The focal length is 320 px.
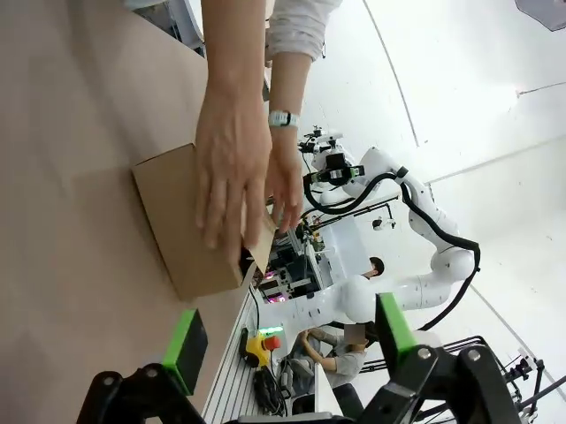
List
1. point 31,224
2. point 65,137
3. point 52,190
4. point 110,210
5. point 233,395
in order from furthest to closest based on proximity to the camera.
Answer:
point 233,395, point 110,210, point 65,137, point 52,190, point 31,224

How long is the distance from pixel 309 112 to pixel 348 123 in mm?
519

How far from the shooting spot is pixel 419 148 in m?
4.000

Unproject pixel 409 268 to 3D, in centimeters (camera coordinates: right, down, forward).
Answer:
(149.7, 61.0, 358.7)

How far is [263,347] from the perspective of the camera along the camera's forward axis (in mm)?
832

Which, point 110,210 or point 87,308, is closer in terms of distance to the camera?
point 87,308

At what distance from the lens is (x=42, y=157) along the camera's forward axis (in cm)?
21.7

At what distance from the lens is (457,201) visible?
13.333ft

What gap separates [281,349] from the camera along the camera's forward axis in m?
0.972

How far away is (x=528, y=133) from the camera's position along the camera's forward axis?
356.1cm

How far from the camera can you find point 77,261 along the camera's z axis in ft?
0.766

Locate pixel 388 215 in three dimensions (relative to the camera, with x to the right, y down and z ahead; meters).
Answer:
(1.073, -0.008, 3.145)

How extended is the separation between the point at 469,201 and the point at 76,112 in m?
4.718

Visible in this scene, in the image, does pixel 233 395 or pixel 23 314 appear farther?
pixel 233 395

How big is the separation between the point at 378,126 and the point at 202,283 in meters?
4.086

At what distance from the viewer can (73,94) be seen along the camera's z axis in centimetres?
27.3

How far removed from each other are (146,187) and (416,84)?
4271 mm

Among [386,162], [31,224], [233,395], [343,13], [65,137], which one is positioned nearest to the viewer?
[31,224]

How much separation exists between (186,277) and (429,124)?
14.035 ft

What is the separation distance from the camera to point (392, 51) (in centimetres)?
368.1

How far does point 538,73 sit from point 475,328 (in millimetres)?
3693

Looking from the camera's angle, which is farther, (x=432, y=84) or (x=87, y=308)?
(x=432, y=84)

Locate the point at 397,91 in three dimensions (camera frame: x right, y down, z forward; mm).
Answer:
(1509, -1654, 3833)
